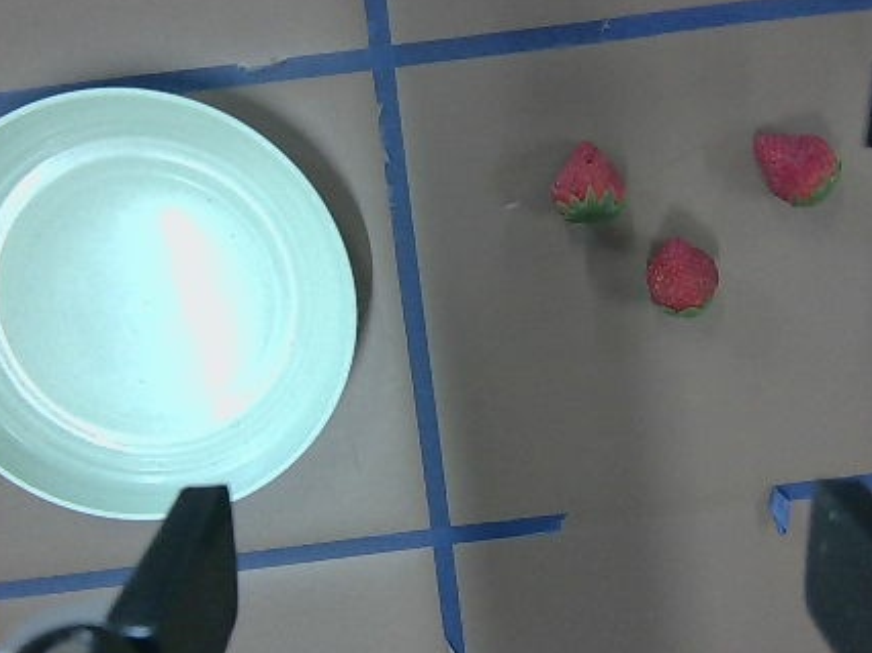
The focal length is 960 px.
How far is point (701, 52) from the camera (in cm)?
42.8
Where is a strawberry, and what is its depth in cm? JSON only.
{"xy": [799, 162], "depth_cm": 41.5}
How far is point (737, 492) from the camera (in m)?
0.48
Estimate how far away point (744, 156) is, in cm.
44.0
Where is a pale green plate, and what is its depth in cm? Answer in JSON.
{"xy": [132, 291], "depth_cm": 43.8}
